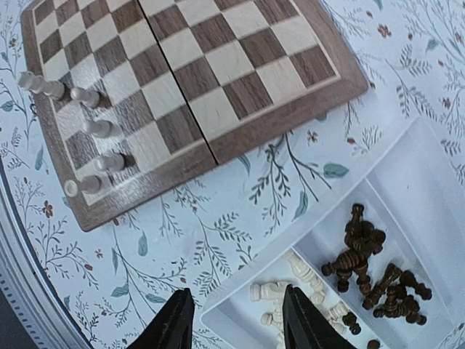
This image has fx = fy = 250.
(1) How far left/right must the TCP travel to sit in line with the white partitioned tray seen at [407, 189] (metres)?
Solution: That's 0.173 m right.
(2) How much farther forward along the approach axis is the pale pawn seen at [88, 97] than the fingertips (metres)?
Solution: Around 0.123 m forward.
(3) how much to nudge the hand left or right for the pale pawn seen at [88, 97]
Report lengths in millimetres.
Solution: Roughly 121 mm left.
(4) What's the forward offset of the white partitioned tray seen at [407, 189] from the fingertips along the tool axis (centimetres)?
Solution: Roughly 11.6 cm.
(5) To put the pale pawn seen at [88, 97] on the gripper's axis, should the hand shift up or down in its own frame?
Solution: It's up.
